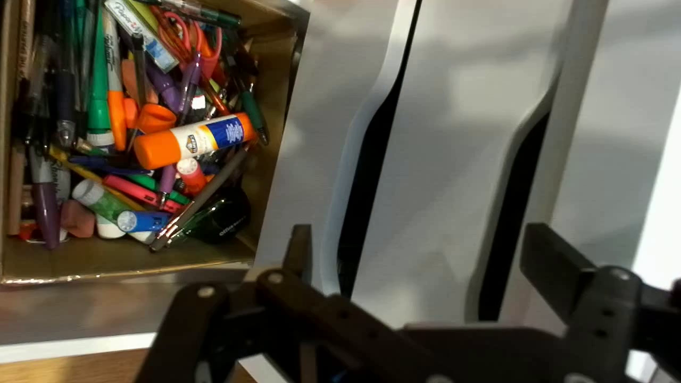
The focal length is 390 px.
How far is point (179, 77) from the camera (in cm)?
35.4
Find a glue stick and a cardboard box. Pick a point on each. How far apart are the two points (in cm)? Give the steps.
Glue stick: pixel (197, 140), depth ~ 32.4 cm
Cardboard box: pixel (132, 265), depth ~ 31.6 cm
Difference across the image ~ 11.4 cm
Depth difference = 32.4 - 31.6 = 0.8 cm
Straight-line distance = sqrt(difference across the image**2 + depth difference**2) = sqrt(11.4**2 + 0.8**2) = 11.4 cm
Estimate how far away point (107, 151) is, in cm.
32.1
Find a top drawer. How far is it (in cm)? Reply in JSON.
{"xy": [441, 133], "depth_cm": 23.9}
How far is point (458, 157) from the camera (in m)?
0.227
